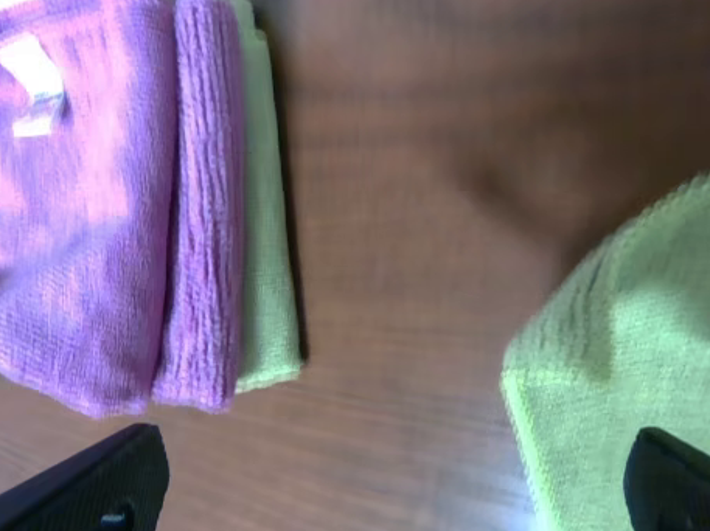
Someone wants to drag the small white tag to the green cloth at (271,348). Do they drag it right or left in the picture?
right
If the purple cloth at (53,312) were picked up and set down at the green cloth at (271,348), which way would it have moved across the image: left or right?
right
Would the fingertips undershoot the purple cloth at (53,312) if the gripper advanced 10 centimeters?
no
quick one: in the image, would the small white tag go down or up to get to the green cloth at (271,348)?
down
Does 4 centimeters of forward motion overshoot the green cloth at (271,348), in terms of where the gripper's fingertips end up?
no
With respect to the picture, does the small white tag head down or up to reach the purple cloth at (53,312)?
down
